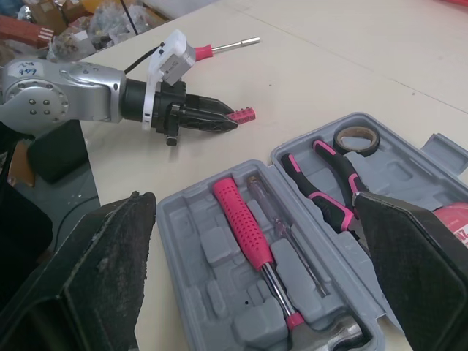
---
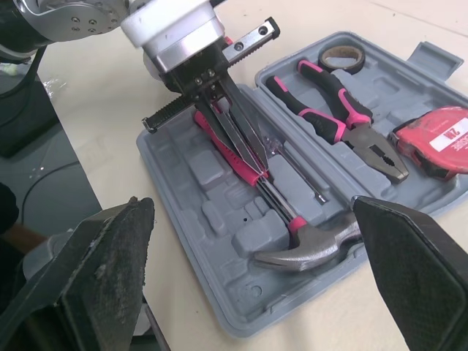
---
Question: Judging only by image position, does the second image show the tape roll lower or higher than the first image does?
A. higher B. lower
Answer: A

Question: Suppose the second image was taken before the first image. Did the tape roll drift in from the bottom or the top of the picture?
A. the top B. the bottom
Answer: A

